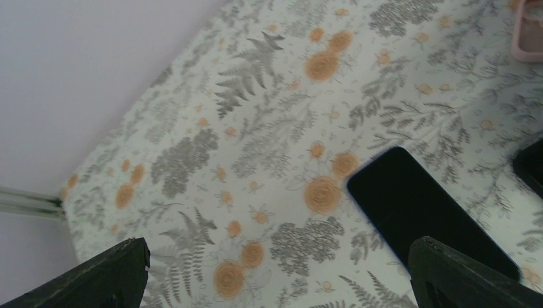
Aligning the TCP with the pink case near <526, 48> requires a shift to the right.
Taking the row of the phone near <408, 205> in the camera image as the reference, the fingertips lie below it.
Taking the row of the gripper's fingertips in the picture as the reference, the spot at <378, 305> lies below it.
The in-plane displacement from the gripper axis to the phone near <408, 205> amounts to 124mm right and 83mm down.
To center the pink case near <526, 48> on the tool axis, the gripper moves 242mm right and 51mm up.
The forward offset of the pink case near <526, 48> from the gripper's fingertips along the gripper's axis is 217mm.
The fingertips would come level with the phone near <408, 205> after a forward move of 145mm.
